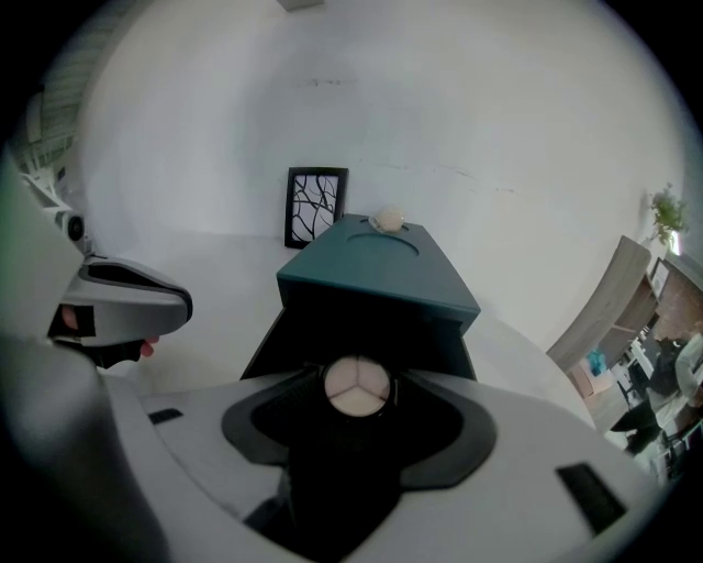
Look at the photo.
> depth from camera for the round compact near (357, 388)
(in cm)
About 9.3 centimetres.
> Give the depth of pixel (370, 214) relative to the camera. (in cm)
The depth is 29.2 centimetres.
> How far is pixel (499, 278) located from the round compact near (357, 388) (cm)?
The distance is about 39.9 centimetres.
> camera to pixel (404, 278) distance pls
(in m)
Maybe 0.124 metres.
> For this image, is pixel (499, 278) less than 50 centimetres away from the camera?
yes
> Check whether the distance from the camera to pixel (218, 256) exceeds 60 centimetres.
no
